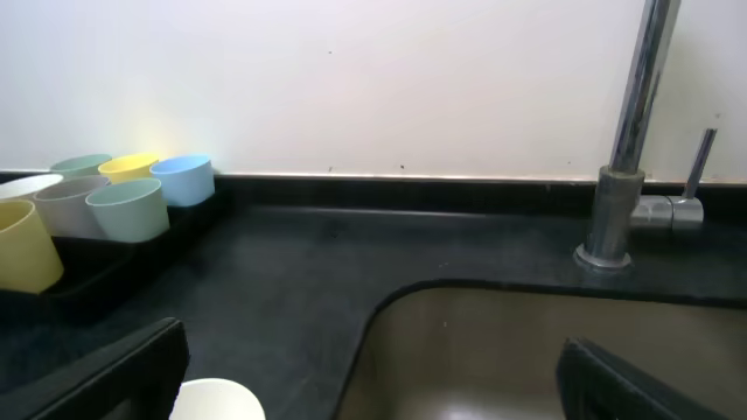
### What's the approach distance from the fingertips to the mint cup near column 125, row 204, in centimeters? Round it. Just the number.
28

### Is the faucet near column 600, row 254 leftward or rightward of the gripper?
right

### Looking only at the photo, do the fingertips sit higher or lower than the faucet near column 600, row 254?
lower

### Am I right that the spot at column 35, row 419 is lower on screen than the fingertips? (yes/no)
yes

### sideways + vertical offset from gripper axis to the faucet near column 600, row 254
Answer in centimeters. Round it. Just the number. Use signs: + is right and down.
[22, 14]

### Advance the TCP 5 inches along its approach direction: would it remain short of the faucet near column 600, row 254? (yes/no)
yes

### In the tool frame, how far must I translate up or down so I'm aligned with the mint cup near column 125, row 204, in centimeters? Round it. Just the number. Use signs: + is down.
10

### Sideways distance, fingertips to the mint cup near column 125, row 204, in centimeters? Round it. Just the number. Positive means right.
-26

